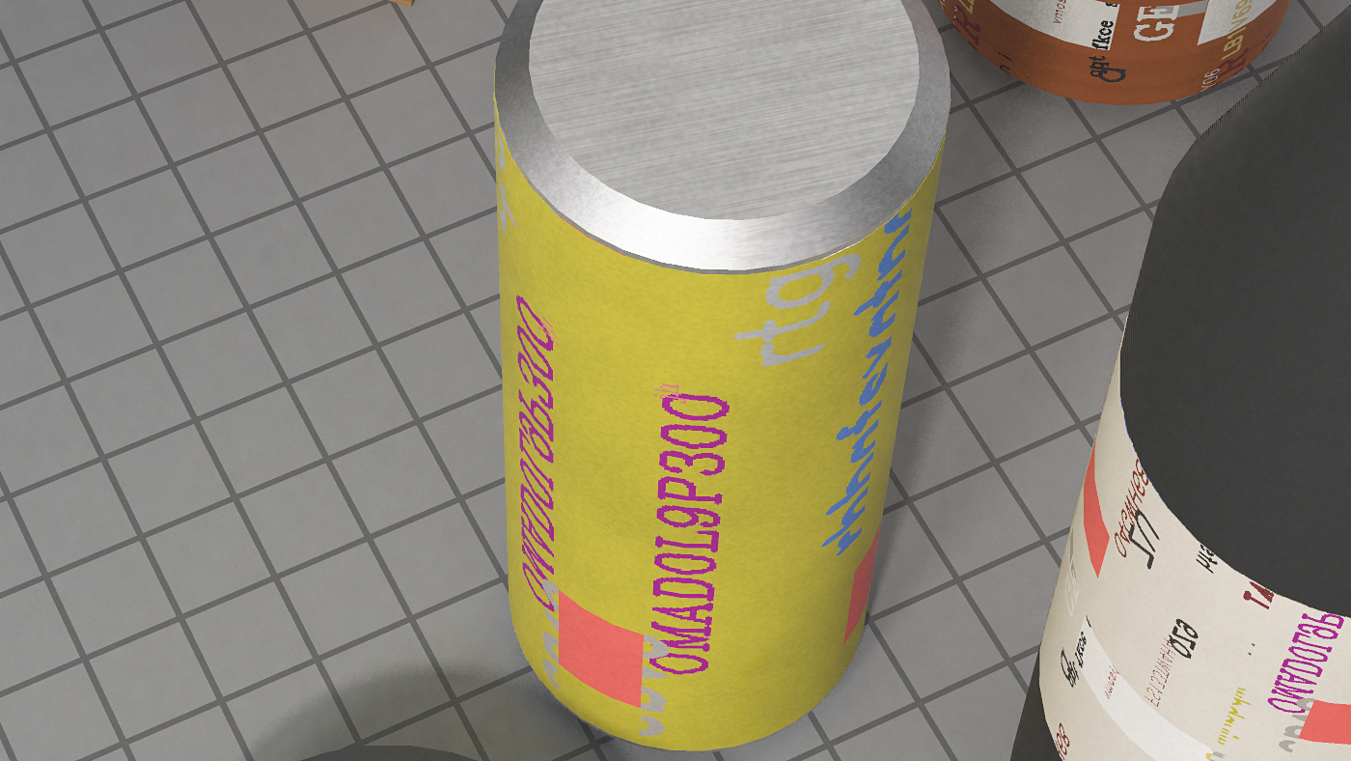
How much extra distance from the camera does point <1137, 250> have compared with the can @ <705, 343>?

The depth of point <1137, 250> minus the depth of the can @ <705, 343> comes out to 147 mm.

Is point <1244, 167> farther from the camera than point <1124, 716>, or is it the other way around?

When point <1244, 167> and point <1124, 716> are compared by camera distance, the farther is point <1124, 716>.

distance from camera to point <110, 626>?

The camera is separated from point <110, 626> by 492 mm.

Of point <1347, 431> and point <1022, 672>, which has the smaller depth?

Comparing how far point <1347, 431> and point <1022, 672> are from the camera, the nearer is point <1347, 431>.

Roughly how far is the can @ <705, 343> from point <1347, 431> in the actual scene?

distance from the can @ <705, 343> to point <1347, 431> is roughly 78 mm

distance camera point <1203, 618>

Relative to the camera, point <1203, 618> sits at a depth of 383 mm.

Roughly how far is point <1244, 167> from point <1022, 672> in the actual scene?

Measured in 3D, the distance from point <1244, 167> to point <1022, 672> is 159 mm.

